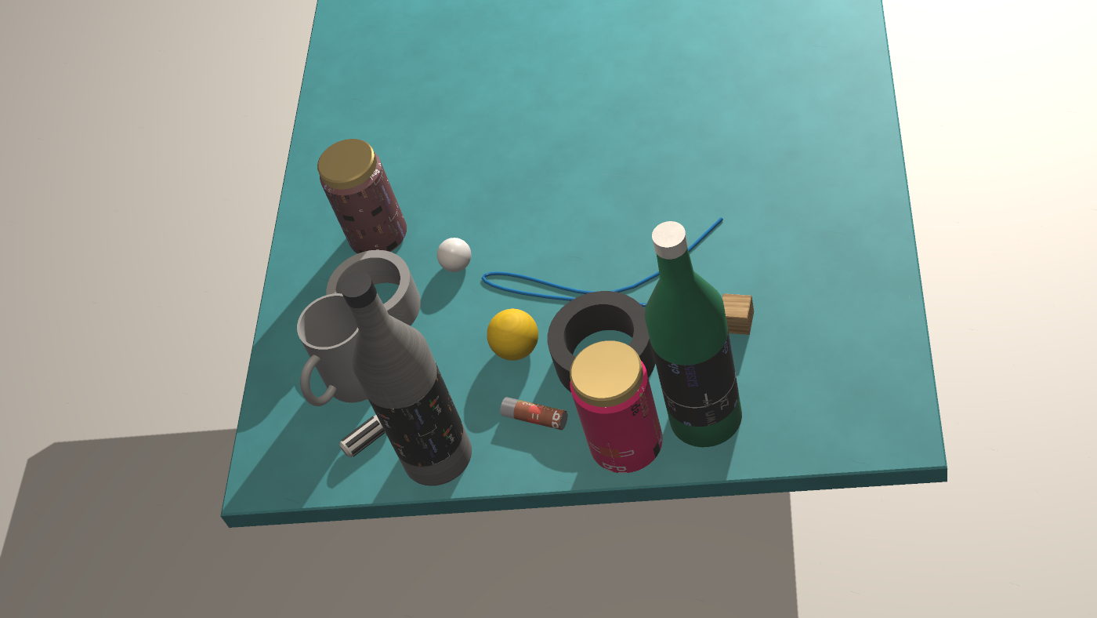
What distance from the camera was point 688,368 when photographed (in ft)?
4.77

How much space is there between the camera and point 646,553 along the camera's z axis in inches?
93.10

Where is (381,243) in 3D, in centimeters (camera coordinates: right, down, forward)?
(-19.7, -7.7, 178.9)

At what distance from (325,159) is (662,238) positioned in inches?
20.81

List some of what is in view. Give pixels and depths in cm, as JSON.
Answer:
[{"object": "bottle", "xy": [405, 388], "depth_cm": 146.4}]

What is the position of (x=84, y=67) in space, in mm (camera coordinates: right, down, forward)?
(-1021, -530, 3341)

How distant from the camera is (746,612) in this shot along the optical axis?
2273mm

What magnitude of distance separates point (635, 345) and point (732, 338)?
0.12 metres

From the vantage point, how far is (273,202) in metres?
2.98

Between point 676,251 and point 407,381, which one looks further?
point 407,381

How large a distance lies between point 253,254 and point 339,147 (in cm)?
121.7

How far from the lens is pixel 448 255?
5.723ft

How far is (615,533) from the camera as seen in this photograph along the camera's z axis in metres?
2.40

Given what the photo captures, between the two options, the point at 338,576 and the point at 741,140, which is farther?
the point at 338,576

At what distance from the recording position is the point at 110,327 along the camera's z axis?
286.5 centimetres

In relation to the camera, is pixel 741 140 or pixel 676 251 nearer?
pixel 676 251

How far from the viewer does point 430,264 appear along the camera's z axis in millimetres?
1788

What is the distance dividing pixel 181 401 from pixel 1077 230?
62.61 inches
